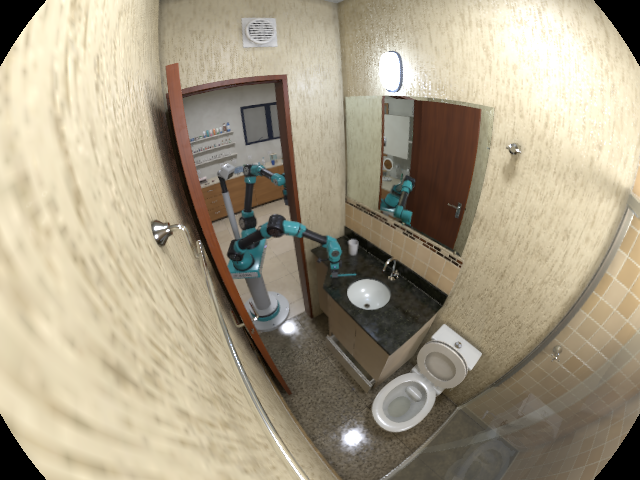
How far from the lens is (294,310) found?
2.29 meters

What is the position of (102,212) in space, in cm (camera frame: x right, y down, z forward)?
(-18.1, -2.3, 11.8)

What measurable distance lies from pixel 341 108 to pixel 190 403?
1577 millimetres

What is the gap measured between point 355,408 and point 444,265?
1.31 metres

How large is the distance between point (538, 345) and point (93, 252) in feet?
4.74

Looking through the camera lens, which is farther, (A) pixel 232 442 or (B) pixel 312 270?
(B) pixel 312 270

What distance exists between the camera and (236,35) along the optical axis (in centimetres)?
73.1

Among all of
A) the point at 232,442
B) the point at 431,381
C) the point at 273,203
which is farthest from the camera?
the point at 273,203

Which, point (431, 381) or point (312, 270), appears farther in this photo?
point (312, 270)

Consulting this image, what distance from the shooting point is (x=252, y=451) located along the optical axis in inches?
7.18

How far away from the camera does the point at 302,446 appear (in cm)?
61.0

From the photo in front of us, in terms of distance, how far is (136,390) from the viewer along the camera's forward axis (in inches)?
3.06

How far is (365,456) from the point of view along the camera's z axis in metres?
1.02

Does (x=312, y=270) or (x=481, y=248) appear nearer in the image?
(x=481, y=248)

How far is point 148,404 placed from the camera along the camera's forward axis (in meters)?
0.08

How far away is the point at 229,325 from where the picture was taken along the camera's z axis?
0.82 m

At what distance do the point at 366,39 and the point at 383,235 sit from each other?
1.28 m

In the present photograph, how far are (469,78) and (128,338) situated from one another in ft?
3.81

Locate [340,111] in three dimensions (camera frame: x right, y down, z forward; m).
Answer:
(0.138, -0.867, 1.303)

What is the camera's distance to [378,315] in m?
1.17

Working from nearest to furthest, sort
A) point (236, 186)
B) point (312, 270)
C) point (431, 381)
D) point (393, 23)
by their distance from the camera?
point (393, 23) → point (431, 381) → point (312, 270) → point (236, 186)

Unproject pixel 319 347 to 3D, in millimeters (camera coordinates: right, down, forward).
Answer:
(-5, 1016, 1904)

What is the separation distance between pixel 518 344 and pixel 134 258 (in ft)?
4.82
